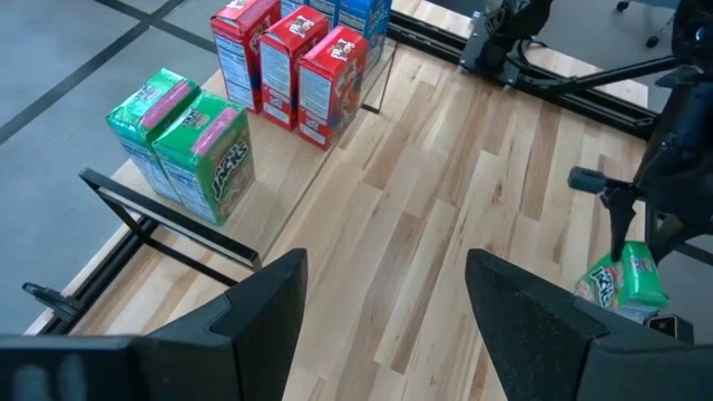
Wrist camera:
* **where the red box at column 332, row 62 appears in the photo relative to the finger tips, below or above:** above
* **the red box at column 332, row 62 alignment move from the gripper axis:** left: 37 millimetres, up: 64 millimetres
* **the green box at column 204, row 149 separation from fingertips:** 233 millimetres
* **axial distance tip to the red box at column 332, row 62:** 280 millimetres
